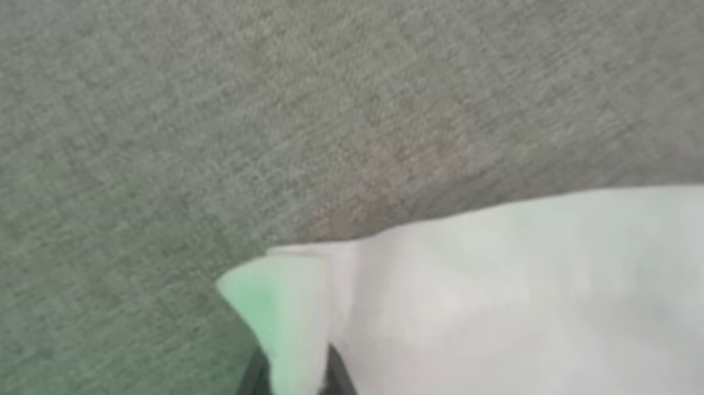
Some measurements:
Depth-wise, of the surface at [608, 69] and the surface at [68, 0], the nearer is the surface at [68, 0].
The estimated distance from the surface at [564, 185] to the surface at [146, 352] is 77 mm.
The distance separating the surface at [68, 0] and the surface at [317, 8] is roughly 39 mm.
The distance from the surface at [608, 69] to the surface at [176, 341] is 91 mm.
